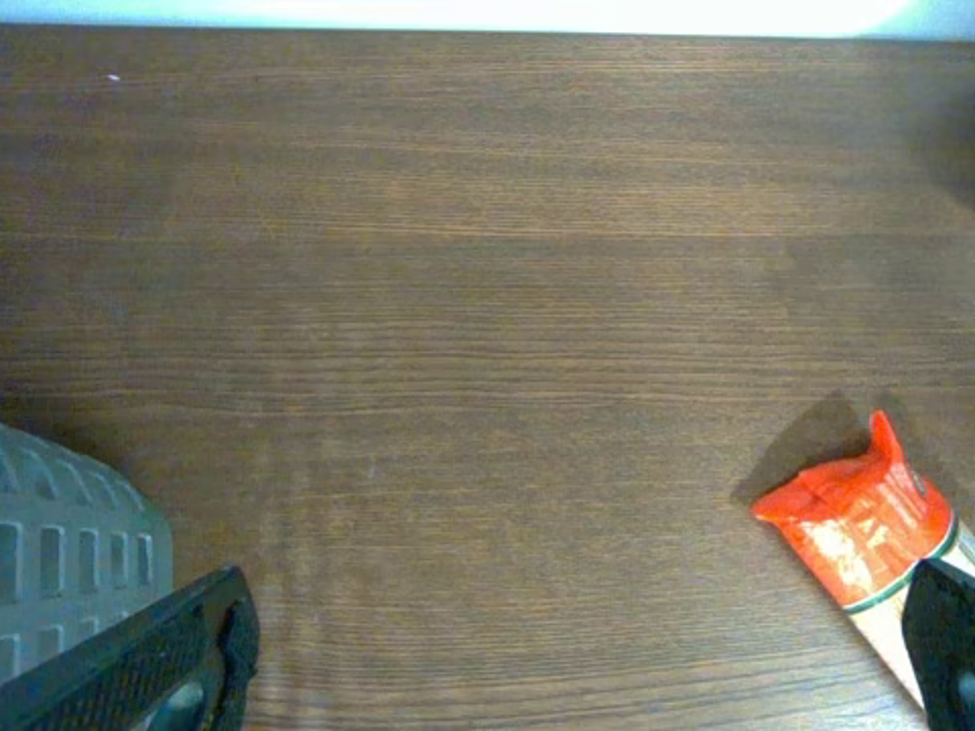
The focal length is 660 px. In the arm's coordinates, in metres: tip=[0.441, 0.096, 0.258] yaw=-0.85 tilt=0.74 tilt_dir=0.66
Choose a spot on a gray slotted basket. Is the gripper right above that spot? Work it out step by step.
Gray slotted basket: pixel (51, 539)
Spot straight below the gripper: (553, 567)
Gap right in the image ≈ -0.180 m
Gap up in the image ≈ 0.009 m
Image right, in the arm's axes = (cos(yaw), sin(yaw)) = (cos(-0.85), sin(-0.85)) = (0.660, -0.751)
Image up, in the arm's axes = (-sin(yaw), cos(yaw)) = (0.751, 0.660)
Move = gap right × image right + gap up × image up = -0.180 × (0.660, -0.751) + 0.009 × (0.751, 0.660) = (-0.112, 0.141) m
Target = tip + move = (0.441, 0.096) + (-0.112, 0.141) = (0.329, 0.237) m
Distance to move = √((-0.112)² + 0.141²) = 0.180 m
Lined up (within 0.02 m)? 0.180 ≥ 0.02, so no
